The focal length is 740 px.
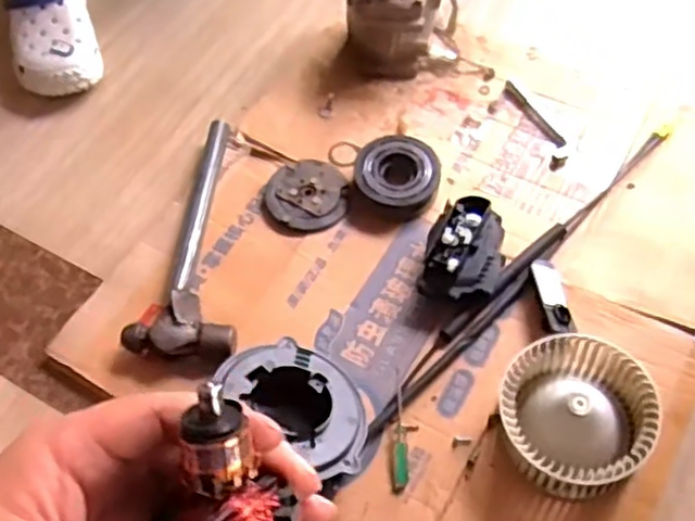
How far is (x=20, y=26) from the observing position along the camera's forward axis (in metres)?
1.069

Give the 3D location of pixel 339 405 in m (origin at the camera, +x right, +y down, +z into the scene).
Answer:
(-0.008, 0.145, 0.740)

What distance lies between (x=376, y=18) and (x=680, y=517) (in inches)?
26.91

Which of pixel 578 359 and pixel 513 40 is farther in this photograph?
pixel 513 40

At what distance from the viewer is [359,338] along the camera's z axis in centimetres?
83.1

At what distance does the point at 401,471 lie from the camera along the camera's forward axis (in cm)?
73.7

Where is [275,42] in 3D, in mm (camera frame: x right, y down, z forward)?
(-108, -326, 1109)

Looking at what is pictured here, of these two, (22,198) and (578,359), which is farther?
(22,198)

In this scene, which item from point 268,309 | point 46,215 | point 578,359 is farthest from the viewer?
point 46,215

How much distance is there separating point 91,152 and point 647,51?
0.797 metres

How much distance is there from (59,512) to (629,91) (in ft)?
3.130

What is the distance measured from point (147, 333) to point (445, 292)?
0.326 metres

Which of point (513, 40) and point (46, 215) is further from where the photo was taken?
point (513, 40)

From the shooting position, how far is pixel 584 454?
68.8 centimetres

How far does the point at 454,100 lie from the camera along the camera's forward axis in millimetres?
1022

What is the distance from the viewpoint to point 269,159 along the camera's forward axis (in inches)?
38.77

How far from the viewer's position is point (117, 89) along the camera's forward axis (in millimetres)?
1083

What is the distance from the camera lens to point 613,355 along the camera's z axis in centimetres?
73.5

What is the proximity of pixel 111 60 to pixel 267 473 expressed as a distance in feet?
3.249

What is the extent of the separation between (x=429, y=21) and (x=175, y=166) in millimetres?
392

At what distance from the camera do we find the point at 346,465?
70.4 cm

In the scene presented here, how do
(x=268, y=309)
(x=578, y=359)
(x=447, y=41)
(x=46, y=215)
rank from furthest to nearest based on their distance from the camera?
1. (x=447, y=41)
2. (x=46, y=215)
3. (x=268, y=309)
4. (x=578, y=359)

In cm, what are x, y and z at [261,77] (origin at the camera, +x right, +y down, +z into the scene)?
(-12.5, -26.5, 107.4)
